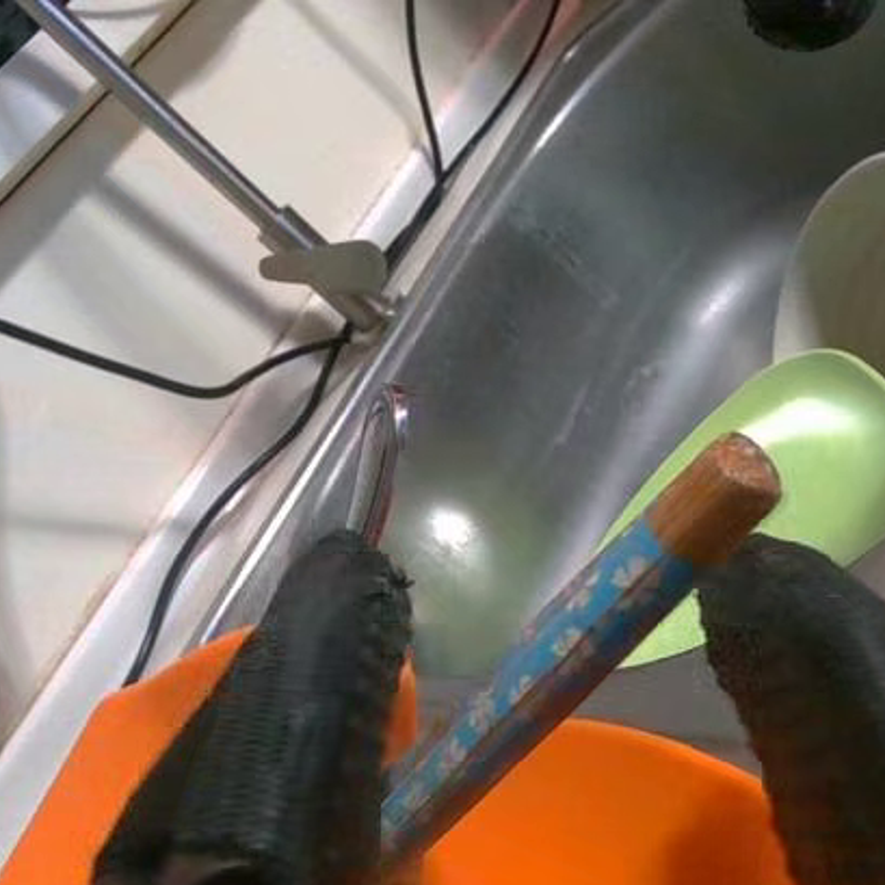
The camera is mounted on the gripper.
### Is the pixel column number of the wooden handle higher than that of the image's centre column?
Yes

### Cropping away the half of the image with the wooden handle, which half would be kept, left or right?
Left

